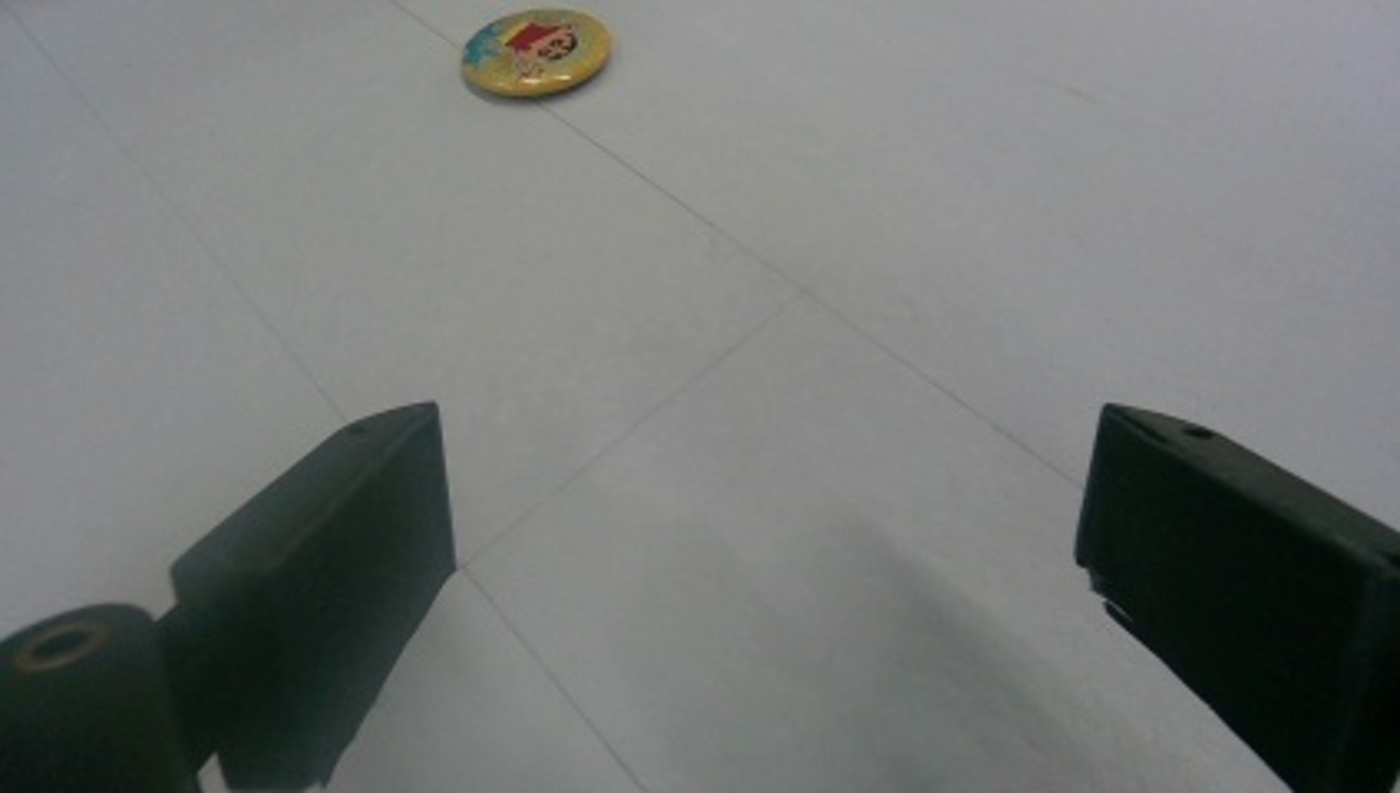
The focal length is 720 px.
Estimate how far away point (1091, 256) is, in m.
0.167
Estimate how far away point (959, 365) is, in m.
0.151
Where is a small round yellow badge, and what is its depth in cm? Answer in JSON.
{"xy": [533, 57], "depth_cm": 20.3}
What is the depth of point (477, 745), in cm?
11.4
